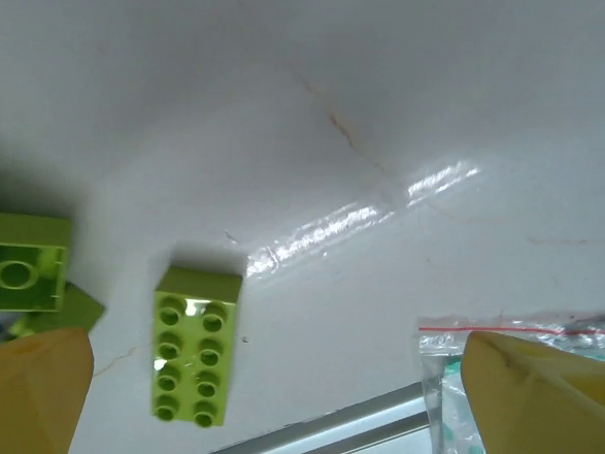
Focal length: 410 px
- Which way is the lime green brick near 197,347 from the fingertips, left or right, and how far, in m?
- left 0.031 metres
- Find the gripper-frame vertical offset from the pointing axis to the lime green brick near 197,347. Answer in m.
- down 0.047 metres
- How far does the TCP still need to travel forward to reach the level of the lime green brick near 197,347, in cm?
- 4.7 centimetres
